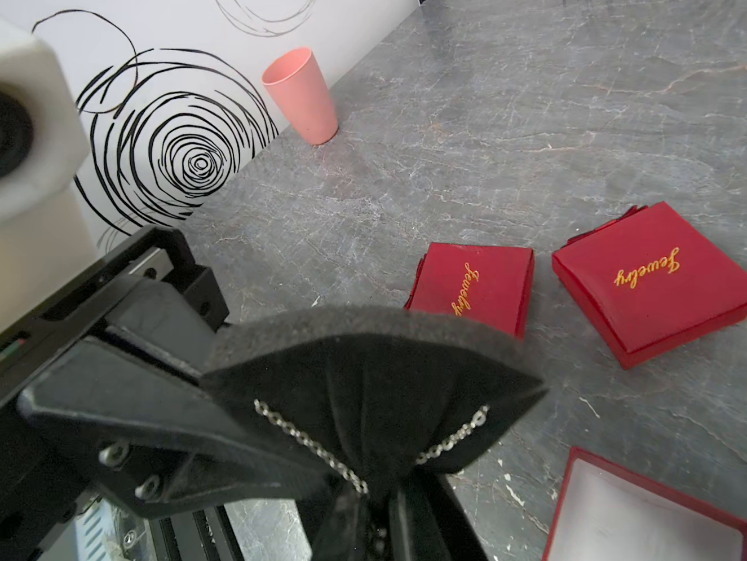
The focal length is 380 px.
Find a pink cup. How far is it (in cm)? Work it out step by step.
Pixel: (295, 84)
Edges: (281, 110), (327, 87)
Span in the image = sqrt((327 - 281)^2 + (110 - 87)^2) = 51 px
Physical span ≈ 6.9 cm
Distance = focal length * physical span / span in the image = 380 * 6.9 / 51 = 51.4 cm
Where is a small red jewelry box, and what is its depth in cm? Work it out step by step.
Pixel: (472, 282)
Edges: (418, 266), (530, 294)
Span in the image = sqrt((530 - 418)^2 + (294 - 266)^2) = 115 px
Physical span ≈ 9.1 cm
Distance = focal length * physical span / span in the image = 380 * 9.1 / 115 = 30.1 cm
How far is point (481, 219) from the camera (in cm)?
37.4
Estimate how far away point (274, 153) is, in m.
0.608
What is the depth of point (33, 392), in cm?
9.2
